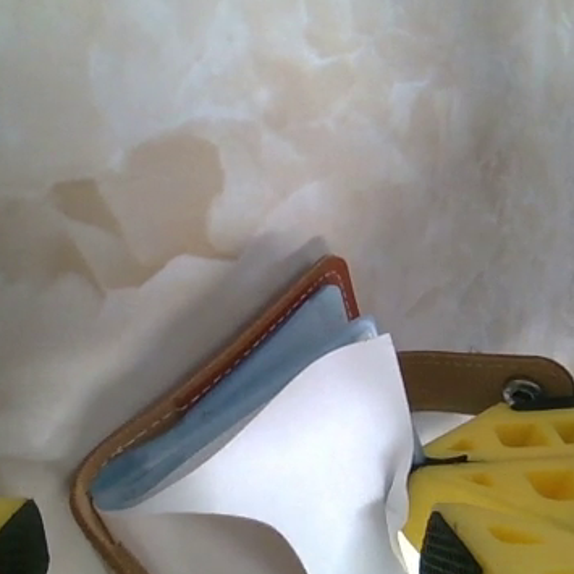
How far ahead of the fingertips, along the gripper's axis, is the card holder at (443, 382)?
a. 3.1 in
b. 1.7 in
a
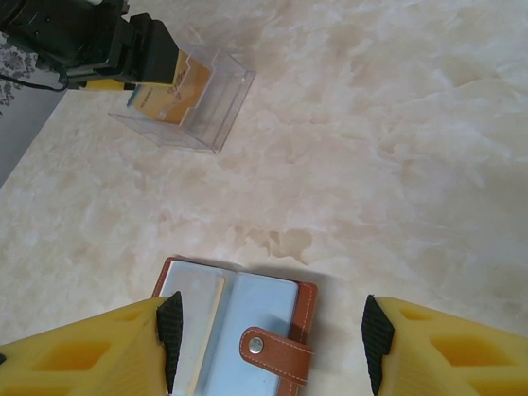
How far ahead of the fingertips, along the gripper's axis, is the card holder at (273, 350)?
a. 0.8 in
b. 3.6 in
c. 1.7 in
b
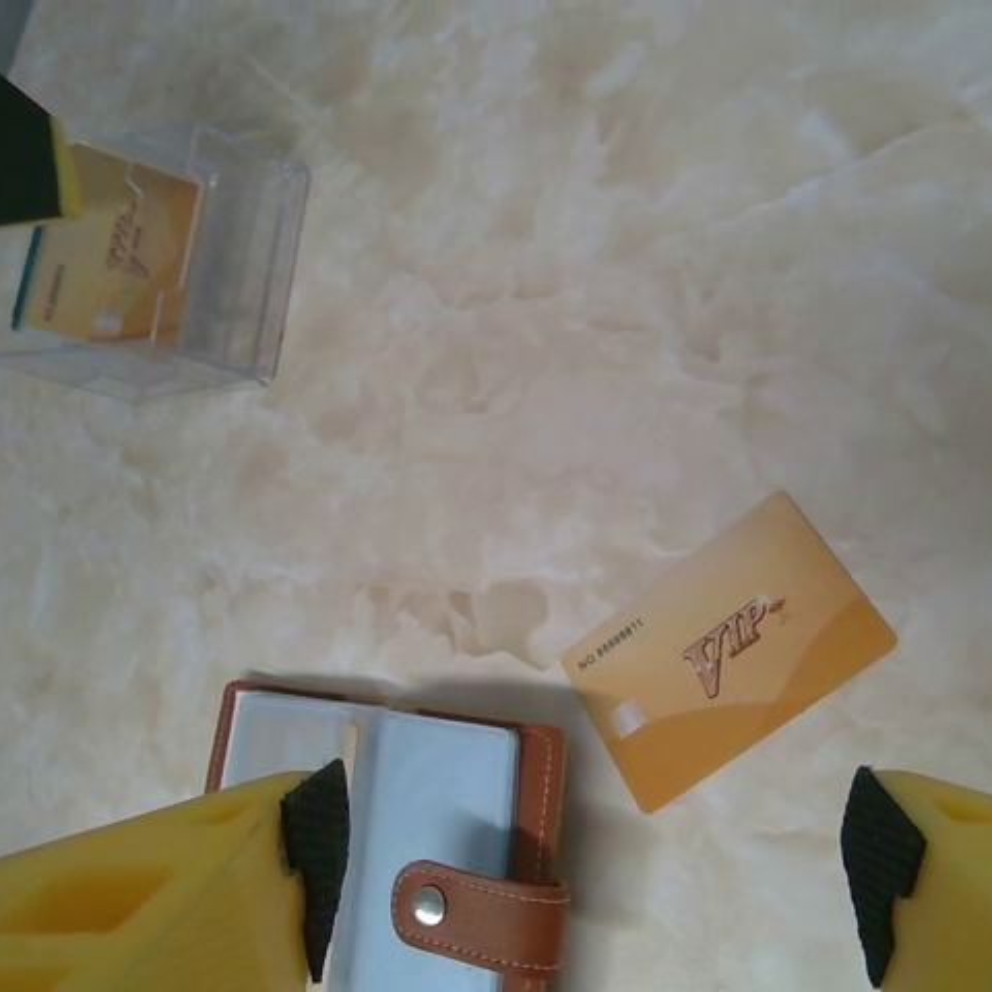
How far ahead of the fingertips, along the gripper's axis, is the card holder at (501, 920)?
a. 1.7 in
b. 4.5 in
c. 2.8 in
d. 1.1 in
c
